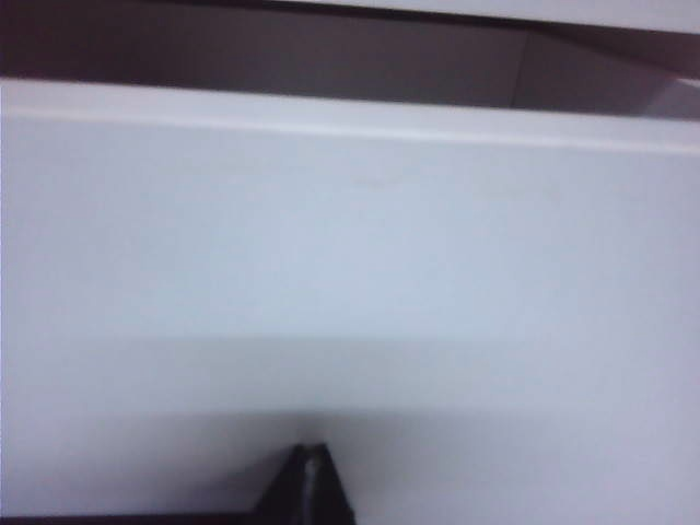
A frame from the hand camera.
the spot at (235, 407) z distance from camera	108 millimetres
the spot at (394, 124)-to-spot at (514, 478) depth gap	42 millimetres
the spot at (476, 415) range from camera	117 millimetres
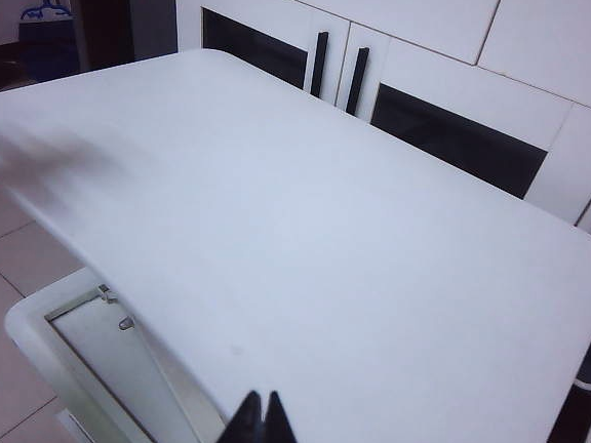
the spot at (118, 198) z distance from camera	494 millimetres
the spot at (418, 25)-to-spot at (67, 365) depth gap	115 millimetres
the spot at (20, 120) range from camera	584 millimetres
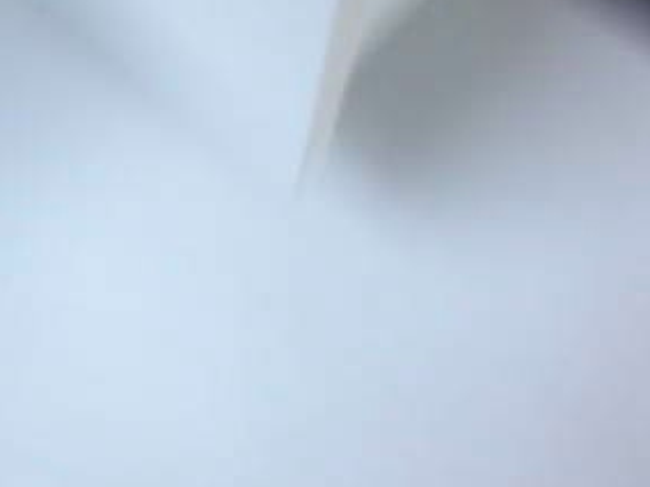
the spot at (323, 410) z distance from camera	504 millimetres
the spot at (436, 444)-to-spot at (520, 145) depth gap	76 millimetres
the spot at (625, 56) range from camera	613 millimetres
